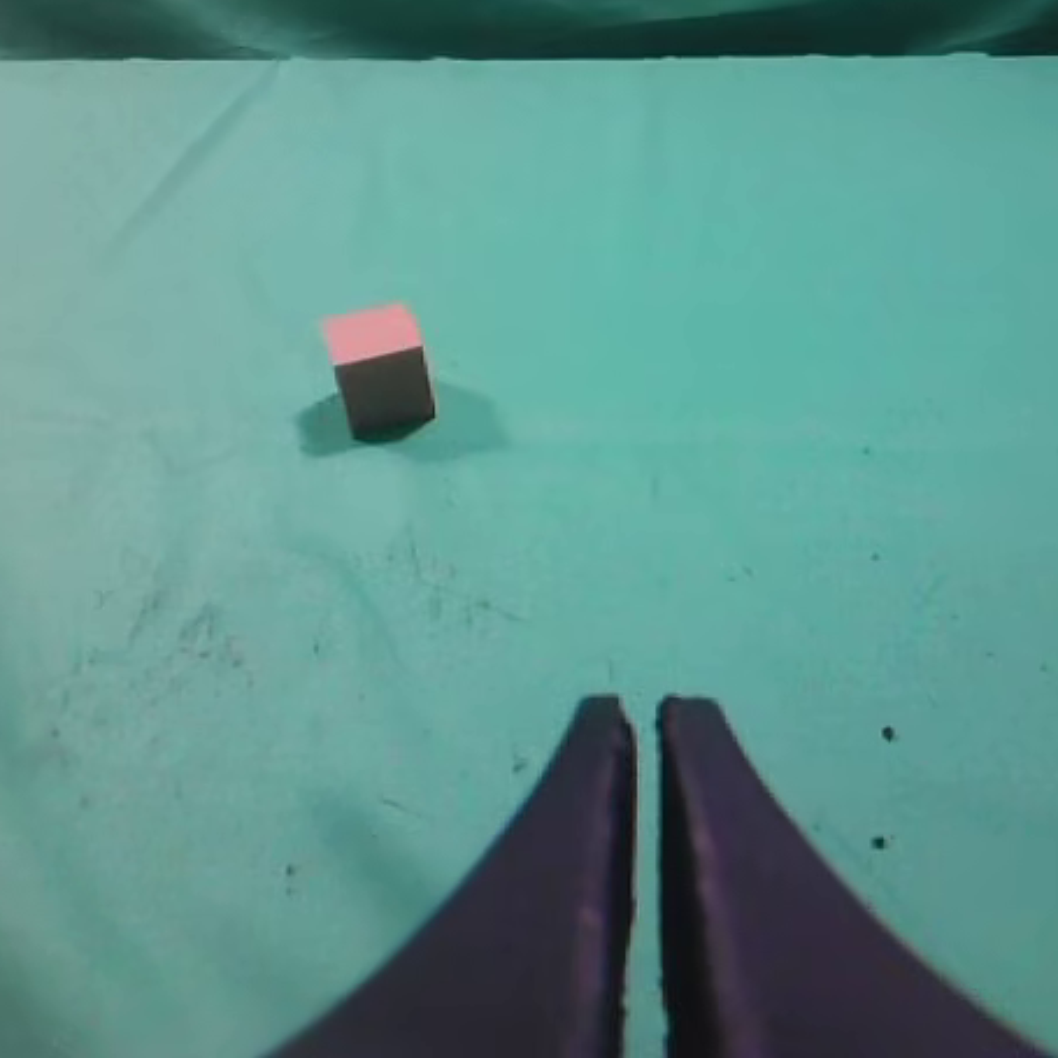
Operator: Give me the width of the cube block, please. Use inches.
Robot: 1.2 inches
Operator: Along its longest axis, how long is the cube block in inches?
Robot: 1.7 inches
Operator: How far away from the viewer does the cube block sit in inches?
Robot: 15.3 inches
